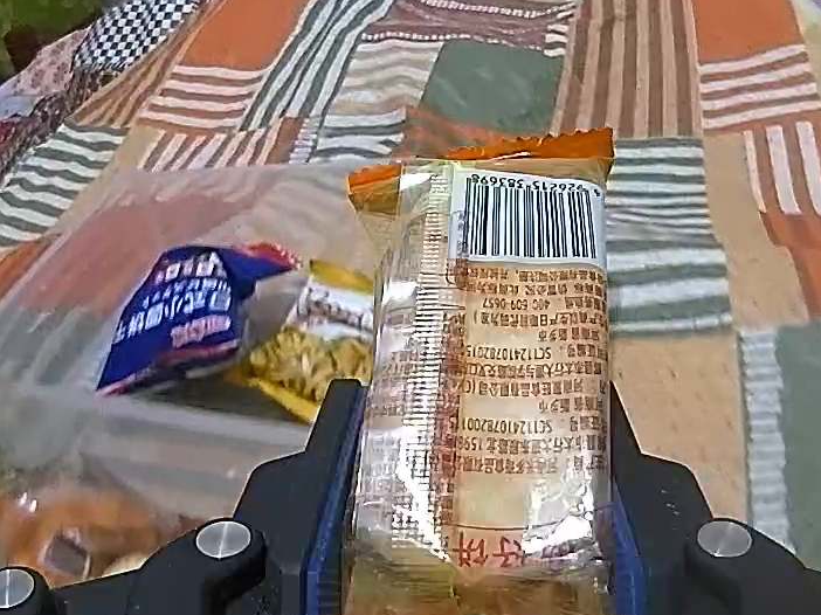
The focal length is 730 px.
Taking the barcode label as reference, the blue packet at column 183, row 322 appears on the left side in the photo.
the depth move for the barcode label to reach the blue packet, relative to the camera, is farther
the on-screen vertical direction for getting the barcode label to the blue packet is down
